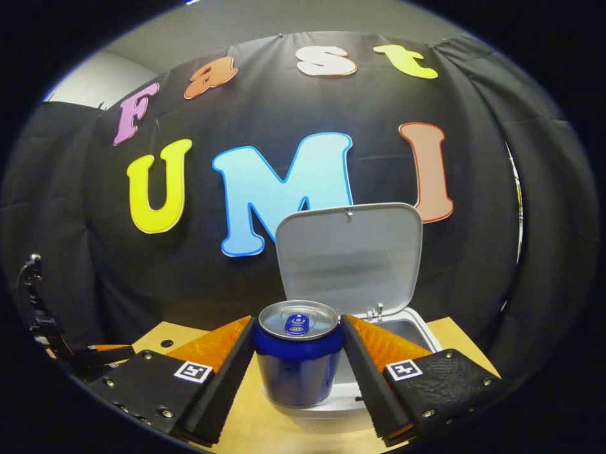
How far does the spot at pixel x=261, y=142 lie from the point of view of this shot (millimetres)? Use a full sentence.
The camera sees the spot at pixel x=261, y=142 at a depth of 435 millimetres.
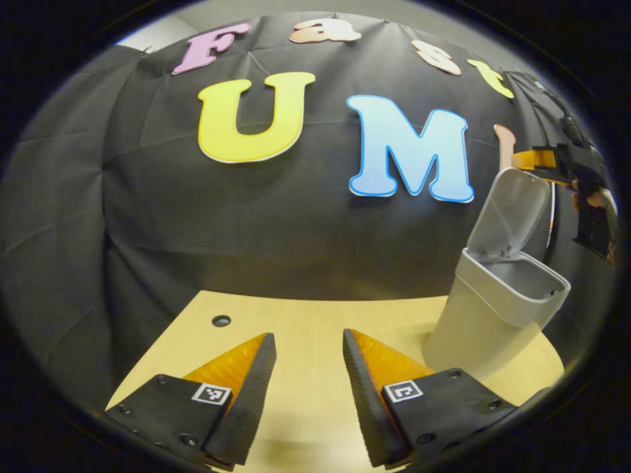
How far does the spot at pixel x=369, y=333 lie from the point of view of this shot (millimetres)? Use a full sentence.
The camera sees the spot at pixel x=369, y=333 at a depth of 490 millimetres.
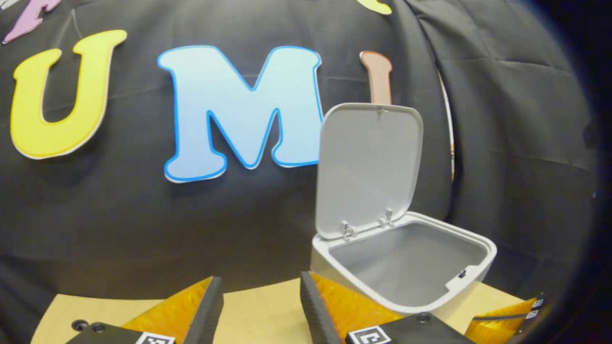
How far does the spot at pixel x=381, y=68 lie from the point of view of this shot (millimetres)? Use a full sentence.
The camera sees the spot at pixel x=381, y=68 at a depth of 661 millimetres.
